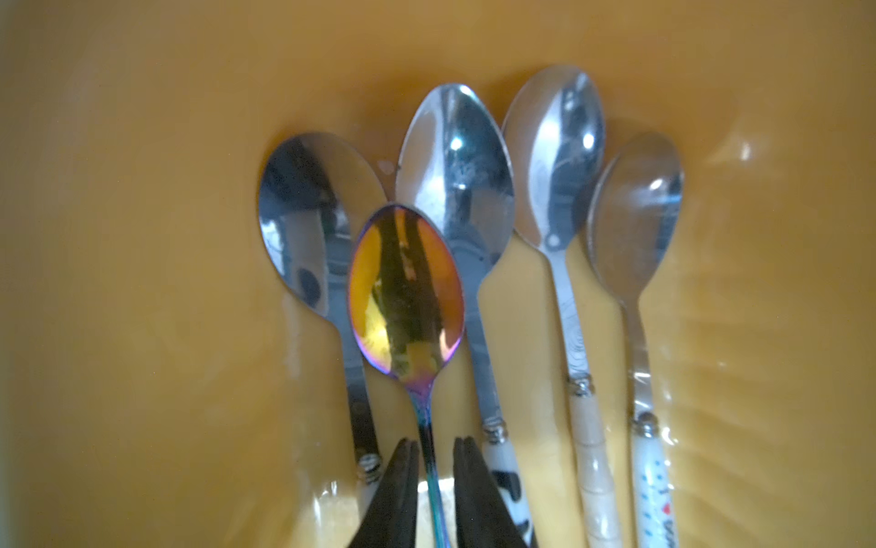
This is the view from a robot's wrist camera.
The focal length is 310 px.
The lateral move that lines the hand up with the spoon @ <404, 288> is 8 mm to the left.
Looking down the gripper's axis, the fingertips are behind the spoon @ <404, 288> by 11 mm.
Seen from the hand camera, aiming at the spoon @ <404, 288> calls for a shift up.
